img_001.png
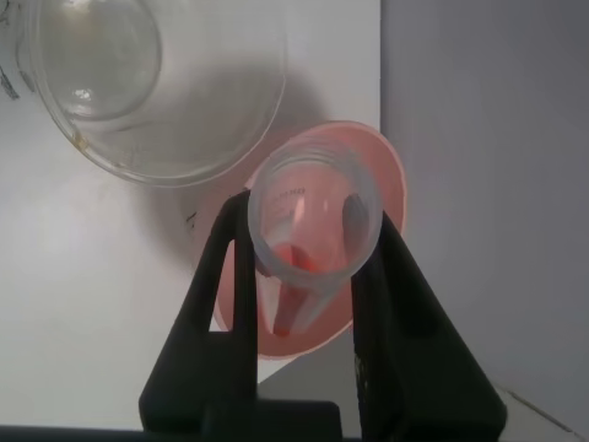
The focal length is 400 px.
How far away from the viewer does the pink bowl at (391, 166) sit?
Roughly 26.1 centimetres
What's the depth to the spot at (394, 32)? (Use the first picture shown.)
Roughly 30.2 centimetres
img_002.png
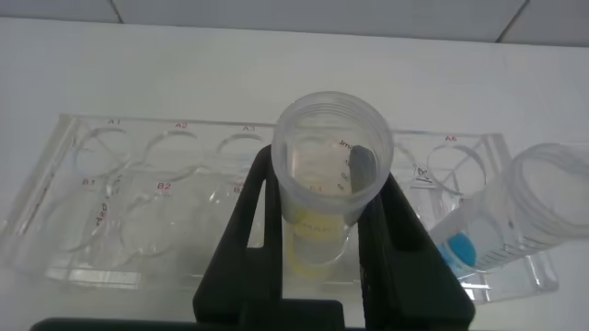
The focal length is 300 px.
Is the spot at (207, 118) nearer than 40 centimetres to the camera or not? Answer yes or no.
Yes
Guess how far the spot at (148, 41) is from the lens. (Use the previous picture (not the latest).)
Roughly 20.5 centimetres
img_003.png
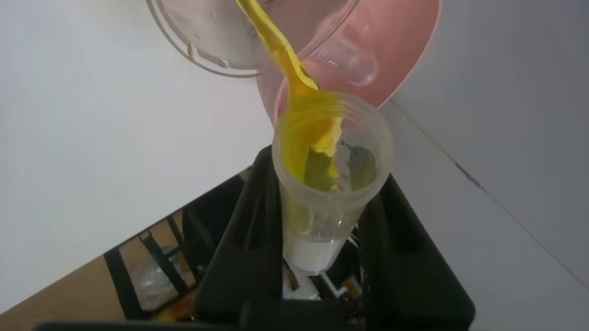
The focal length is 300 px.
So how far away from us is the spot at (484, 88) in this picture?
Roughly 29.4 centimetres
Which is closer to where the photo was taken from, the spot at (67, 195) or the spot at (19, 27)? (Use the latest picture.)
The spot at (19, 27)
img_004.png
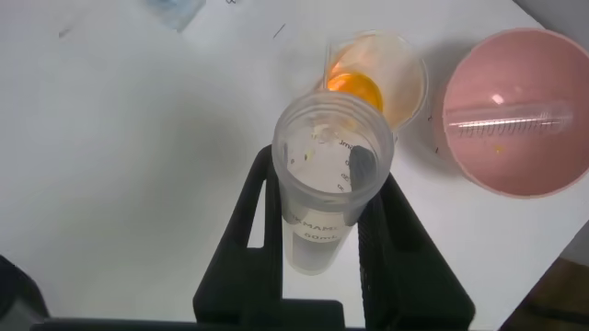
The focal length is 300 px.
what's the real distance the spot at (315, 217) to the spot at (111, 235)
Roughly 31.0 centimetres
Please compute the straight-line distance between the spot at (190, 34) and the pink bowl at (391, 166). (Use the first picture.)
Roughly 14.4 centimetres
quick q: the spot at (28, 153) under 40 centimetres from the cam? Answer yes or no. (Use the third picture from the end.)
Yes
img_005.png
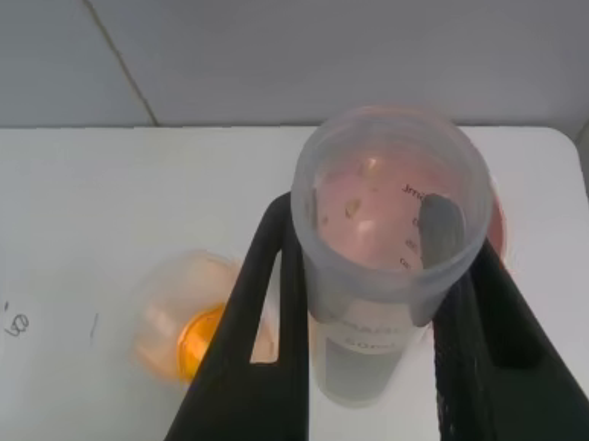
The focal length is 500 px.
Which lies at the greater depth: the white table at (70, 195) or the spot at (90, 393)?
The white table at (70, 195)
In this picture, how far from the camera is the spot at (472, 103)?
Roughly 42.4 centimetres
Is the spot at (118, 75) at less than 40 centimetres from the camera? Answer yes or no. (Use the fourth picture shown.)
Yes
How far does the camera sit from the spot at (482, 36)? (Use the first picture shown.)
Roughly 25.4 centimetres
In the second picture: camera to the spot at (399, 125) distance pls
Roughly 25.6 centimetres
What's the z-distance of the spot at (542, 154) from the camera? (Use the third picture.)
Roughly 27.8 centimetres
